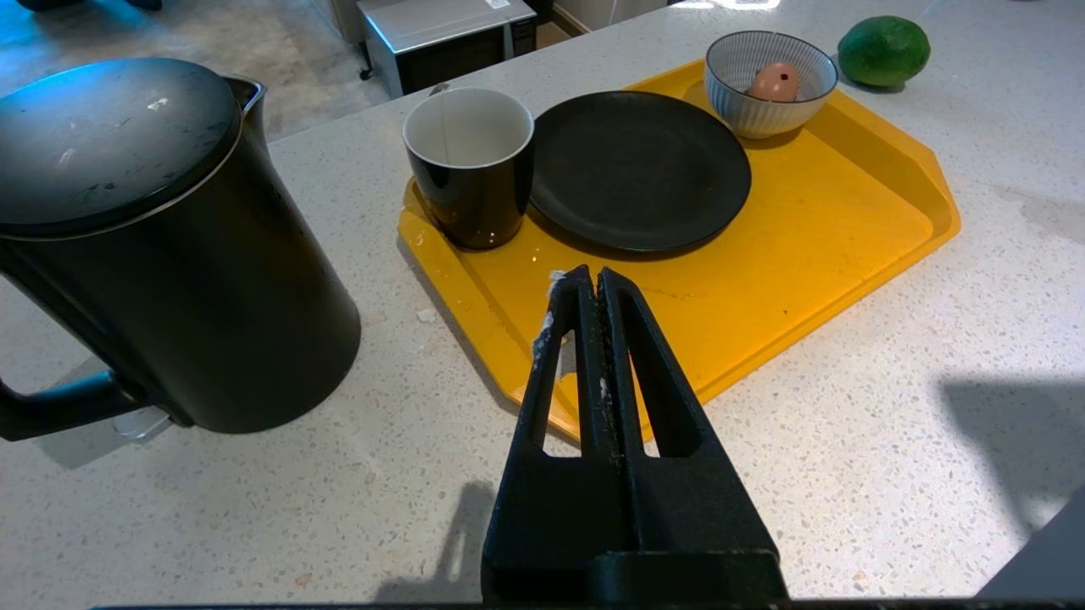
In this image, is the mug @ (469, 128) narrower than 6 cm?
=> no
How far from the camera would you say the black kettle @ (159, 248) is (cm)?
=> 23.3
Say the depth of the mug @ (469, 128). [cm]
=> 42.0
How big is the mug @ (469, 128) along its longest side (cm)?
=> 11.8
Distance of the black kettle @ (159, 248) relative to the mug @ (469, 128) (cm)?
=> 24.3
